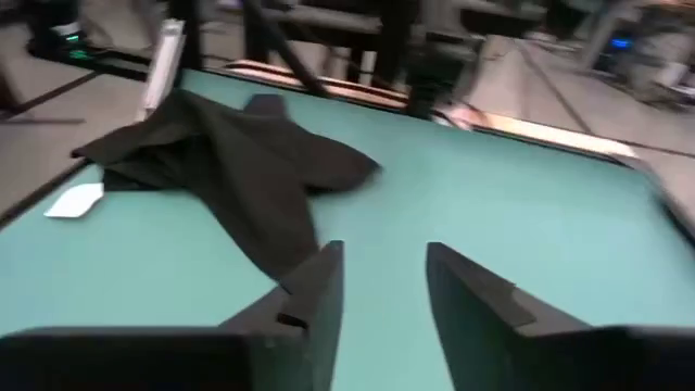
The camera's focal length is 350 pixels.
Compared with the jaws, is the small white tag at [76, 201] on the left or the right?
Left
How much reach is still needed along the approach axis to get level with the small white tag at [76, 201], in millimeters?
Around 243mm
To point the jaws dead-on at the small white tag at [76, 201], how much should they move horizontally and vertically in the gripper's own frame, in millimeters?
297mm left, then 77mm down
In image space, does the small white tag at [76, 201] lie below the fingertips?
No
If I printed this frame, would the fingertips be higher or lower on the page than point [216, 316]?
Higher
